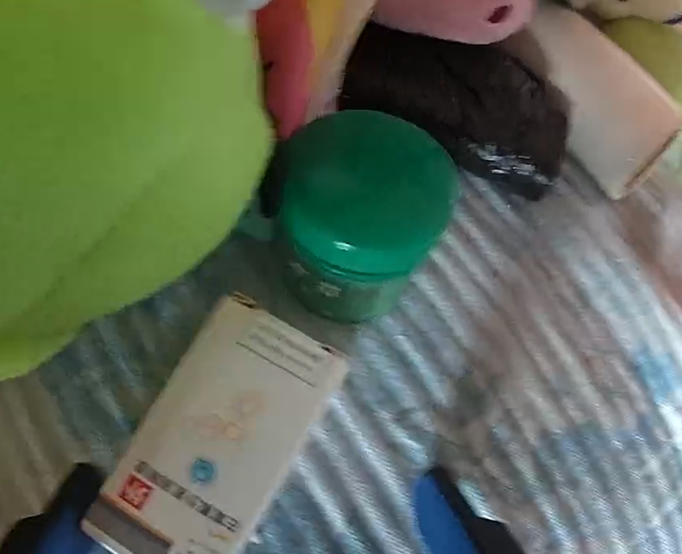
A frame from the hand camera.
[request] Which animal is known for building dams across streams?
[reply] Beavers are known for building dams across streams.
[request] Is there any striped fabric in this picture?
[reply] Yes, there is.
[request] Straight-line distance, the point at (595, 204) to the green jar near (363, 207)?
[reply] 4.5 inches
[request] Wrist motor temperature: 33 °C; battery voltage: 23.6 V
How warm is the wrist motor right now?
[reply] 33 °C
[request] I want to know how far the point near (533, 441) is from the camera.
[reply] 5.0 inches
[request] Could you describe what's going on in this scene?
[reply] A green-lidded jar and a white box with printing on it rest on pale, striped fabric. A big lime-green soft object fills the left side, with a dark bundle, a pale cylinder and some colourful soft things along the top. Blue and black gripper tips show at the bottom edge.
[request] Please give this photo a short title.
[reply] Jar and Box Among Soft Things
[request] Depth to the green jar near (363, 207), please.
[reply] 3.9 inches
[request] what is distance between the point near (533, 441) and the point at (277, 521)
[reply] 3.0 inches
